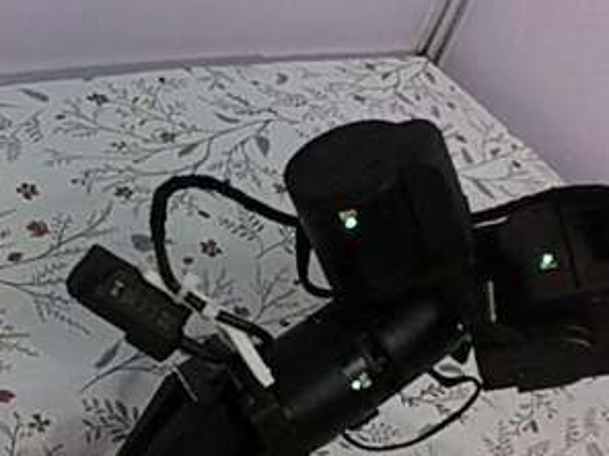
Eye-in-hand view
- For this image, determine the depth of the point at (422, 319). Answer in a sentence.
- I'd say 0.322 m.
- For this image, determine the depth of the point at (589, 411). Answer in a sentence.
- I'd say 0.536 m.
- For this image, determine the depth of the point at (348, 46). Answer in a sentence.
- I'd say 0.866 m.
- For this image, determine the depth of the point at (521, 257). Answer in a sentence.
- I'd say 0.295 m.
